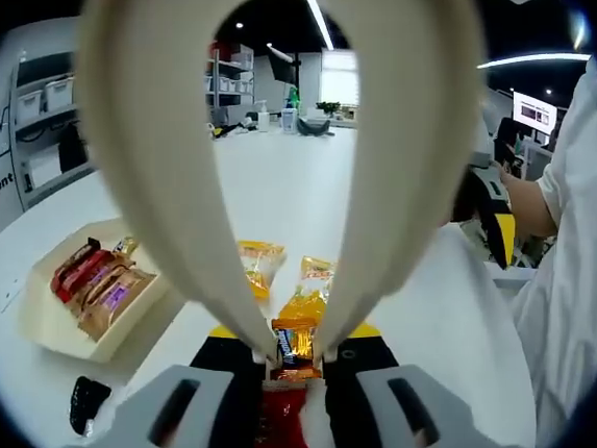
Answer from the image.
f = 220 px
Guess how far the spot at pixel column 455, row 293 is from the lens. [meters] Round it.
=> It's 0.17 m away.
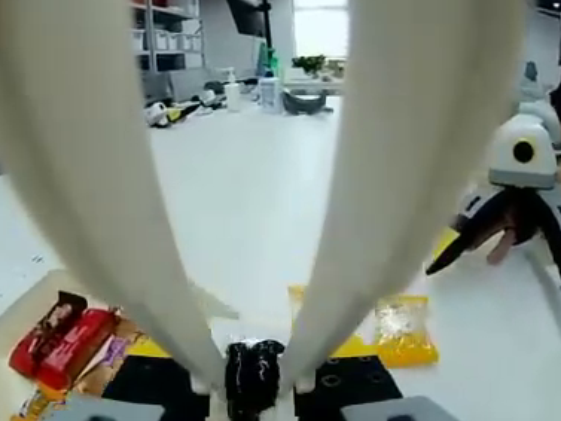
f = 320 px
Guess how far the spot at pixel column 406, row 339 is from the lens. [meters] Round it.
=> It's 0.20 m away.
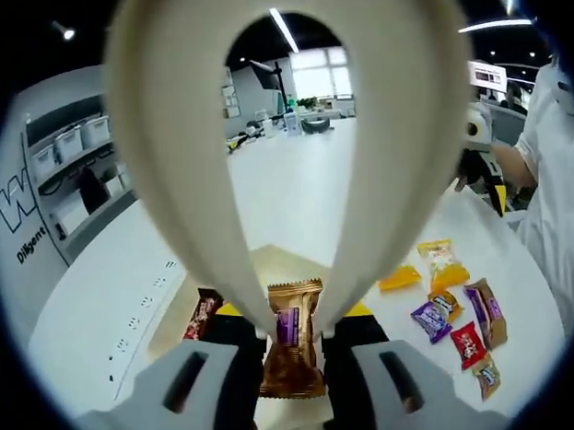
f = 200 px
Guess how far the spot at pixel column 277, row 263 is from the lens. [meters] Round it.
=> It's 0.22 m away.
